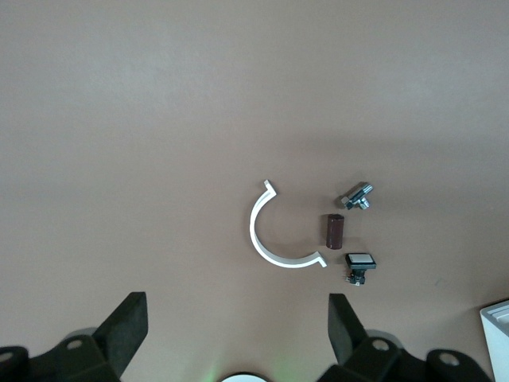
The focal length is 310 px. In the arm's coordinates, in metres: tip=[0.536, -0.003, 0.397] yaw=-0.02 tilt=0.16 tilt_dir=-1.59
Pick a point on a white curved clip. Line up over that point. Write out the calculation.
White curved clip: at (315, 258)
Spot straight below the gripper: (250, 173)
Error right in the image: about 0.119 m
Error up in the image: about -0.166 m
Image right, in the arm's axes = (cos(yaw), sin(yaw)) = (cos(-0.02), sin(-0.02)) = (1.000, -0.020)
Image up, in the arm's axes = (-sin(yaw), cos(yaw)) = (0.020, 1.000)
Move = error right * image right + error up * image up = 0.119 * (1.000, -0.020) + (-0.166) * (0.020, 1.000) = (0.116, -0.168) m
New position = tip + move = (0.536, -0.003) + (0.116, -0.168) = (0.652, -0.171) m
Distance to move = sqrt(0.116^2 + (-0.168)^2) = 0.204 m
Lined up before moving (within 0.02 m)? 0.204 >= 0.02, so no
